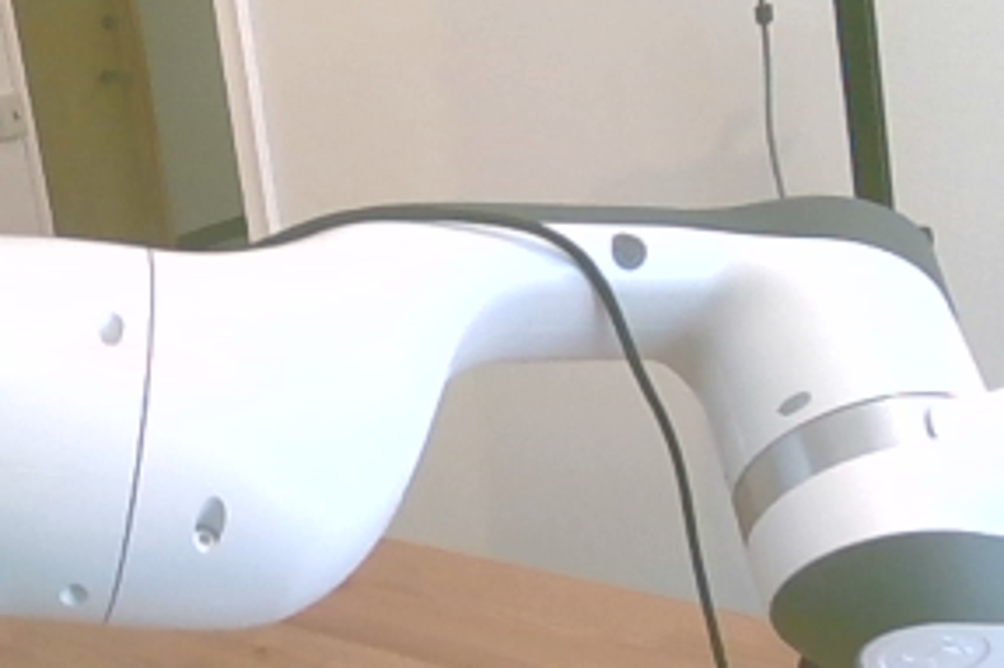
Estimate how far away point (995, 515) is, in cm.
41.9
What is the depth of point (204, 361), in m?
0.353
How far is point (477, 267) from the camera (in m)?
0.440
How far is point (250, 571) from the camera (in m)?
0.361
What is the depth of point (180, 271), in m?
0.373
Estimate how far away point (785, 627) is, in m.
0.451
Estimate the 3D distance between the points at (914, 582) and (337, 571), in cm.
17.8
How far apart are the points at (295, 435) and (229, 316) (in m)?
0.036
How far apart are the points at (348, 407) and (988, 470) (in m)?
0.203
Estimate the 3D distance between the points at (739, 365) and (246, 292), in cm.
19.9
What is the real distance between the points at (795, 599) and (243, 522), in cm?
19.3
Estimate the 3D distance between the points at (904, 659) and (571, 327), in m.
0.151
